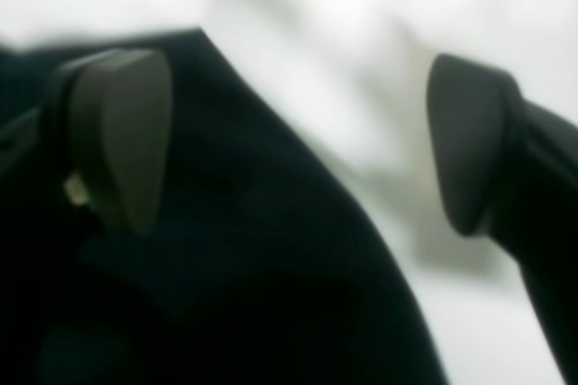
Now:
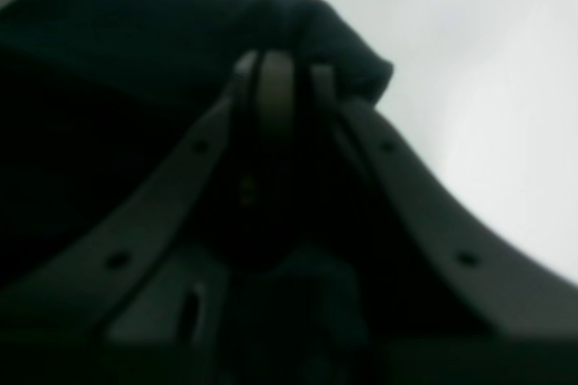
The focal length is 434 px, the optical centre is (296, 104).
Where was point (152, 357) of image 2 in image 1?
on the gripper
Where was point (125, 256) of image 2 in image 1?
on the gripper
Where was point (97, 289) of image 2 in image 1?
on the gripper
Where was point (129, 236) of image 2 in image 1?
on the gripper
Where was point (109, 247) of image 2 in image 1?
on the gripper
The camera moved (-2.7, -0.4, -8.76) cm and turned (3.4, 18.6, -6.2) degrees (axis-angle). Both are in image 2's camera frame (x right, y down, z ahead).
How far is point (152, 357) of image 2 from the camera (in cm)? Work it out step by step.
In image 1: it moves with the camera, so can't triangulate
Estimated depth ≈ 3.6 cm
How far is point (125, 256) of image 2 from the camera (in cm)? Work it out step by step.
In image 1: it moves with the camera, so can't triangulate
Estimated depth ≈ 5.7 cm
